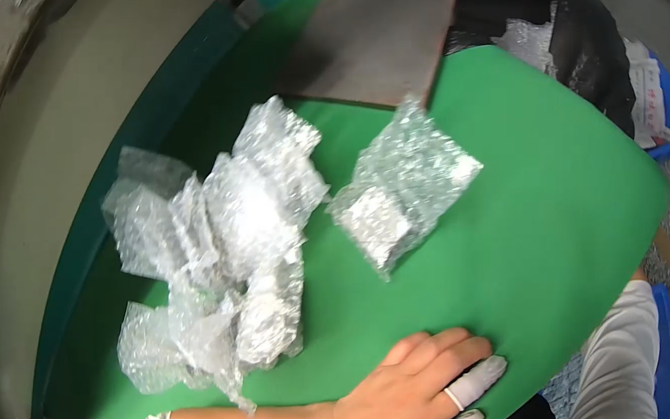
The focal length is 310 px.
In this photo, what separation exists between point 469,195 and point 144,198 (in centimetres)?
29.0

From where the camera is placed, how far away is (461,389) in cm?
16.5

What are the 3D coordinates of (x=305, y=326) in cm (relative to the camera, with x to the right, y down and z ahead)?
(-2.7, 10.9, 27.2)

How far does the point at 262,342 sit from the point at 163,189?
0.762 feet

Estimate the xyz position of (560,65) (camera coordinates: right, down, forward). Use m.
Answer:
(0.357, -0.220, 0.347)

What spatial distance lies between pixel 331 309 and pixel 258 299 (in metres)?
0.083

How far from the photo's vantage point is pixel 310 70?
340 mm

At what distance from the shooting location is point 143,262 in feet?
0.796

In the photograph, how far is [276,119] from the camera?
0.754 feet

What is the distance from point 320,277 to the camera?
27.8 centimetres

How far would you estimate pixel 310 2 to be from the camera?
15.26 inches

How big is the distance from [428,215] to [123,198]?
0.274m

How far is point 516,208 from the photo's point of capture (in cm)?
21.6

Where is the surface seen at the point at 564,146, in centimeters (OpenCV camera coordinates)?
(19.2, -4.9, 20.0)

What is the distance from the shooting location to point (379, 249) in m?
0.238

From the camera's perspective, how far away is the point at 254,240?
0.256m
